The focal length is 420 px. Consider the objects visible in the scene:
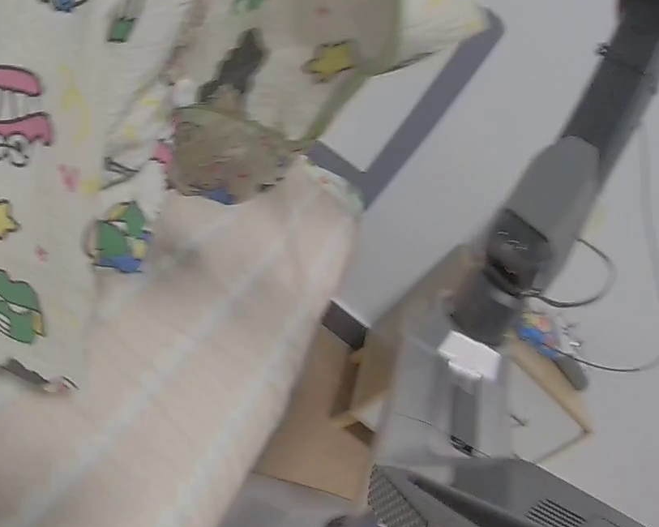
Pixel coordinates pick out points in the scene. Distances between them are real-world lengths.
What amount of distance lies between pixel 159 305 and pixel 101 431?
0.147 metres

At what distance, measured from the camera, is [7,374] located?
239 mm

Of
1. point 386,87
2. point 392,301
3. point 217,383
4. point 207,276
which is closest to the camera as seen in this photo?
point 217,383

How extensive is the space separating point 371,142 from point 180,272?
0.637m

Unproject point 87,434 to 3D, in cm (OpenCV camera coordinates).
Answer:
(-16.9, 12.9, 25.7)

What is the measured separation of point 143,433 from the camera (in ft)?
0.952

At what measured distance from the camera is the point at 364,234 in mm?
1064

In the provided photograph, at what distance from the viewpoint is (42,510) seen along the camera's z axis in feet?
0.662

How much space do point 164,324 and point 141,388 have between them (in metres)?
0.076

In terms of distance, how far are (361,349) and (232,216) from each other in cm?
77.2

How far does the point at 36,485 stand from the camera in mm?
208

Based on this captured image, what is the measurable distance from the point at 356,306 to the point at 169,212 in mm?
757

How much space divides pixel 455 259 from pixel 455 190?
0.171 meters

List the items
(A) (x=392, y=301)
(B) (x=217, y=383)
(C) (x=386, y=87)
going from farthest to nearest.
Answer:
(A) (x=392, y=301)
(C) (x=386, y=87)
(B) (x=217, y=383)

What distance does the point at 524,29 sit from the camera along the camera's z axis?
815 millimetres

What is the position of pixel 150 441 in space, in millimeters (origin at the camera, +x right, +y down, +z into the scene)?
(-131, 141, 290)

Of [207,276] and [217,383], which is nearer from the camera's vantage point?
[217,383]

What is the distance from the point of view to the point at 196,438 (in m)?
0.321

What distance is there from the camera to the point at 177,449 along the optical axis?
302mm

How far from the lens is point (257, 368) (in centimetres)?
42.0

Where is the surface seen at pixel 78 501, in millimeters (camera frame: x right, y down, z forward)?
(-157, 166, 223)

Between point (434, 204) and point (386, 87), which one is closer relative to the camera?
point (386, 87)
